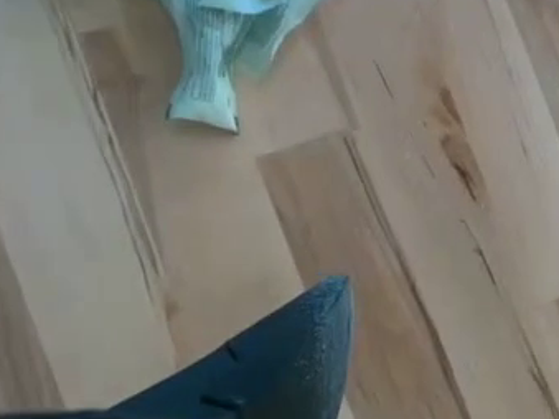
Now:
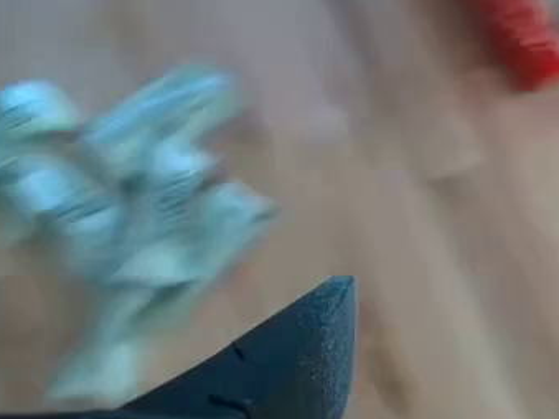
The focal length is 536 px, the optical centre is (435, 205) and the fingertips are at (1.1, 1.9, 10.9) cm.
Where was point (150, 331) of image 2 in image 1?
[241, 75]
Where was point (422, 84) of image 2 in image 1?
out of view
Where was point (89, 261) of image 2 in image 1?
out of view
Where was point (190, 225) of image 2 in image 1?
out of view
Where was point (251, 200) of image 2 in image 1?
out of view
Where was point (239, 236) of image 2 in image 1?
out of view
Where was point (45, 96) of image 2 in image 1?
out of view
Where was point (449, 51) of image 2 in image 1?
out of view
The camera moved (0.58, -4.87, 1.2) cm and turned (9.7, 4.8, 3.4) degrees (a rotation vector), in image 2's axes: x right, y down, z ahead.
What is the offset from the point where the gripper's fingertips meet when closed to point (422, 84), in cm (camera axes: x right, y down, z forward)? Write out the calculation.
Same point in image 1: out of view, so can't triangulate
Depth by eye ≈ 27.5 cm
Right of the camera = (x - centre x) * depth / focal length = (422 - 435) * 27.5 / 536 = -0.7 cm
Down from the camera = (y - centre y) * depth / focal length = (84 - 205) * 27.5 / 536 = -6.2 cm
Offset = (right, down, depth) - fingertips = (-0.7, -6.2, 27.5) - (1.1, 1.9, 10.9) = (-1.8, -8.1, 16.6) cm
Would the fingertips close on that exact spot? no
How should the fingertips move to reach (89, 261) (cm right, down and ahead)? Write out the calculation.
Same point in image 1: out of view, so can't triangulate
Depth by eye ≈ 18.3 cm
Right of the camera = (x - centre x) * depth / focal length = (89 - 435) * 18.3 / 536 = -11.8 cm
Down from the camera = (y - centre y) * depth / focal length = (261 - 205) * 18.3 / 536 = 1.9 cm
Offset = (right, down, depth) - fingertips = (-11.8, 1.9, 18.3) - (1.1, 1.9, 10.9) = (-12.9, 0.0, 7.4) cm
Would the fingertips close on that exact spot? no
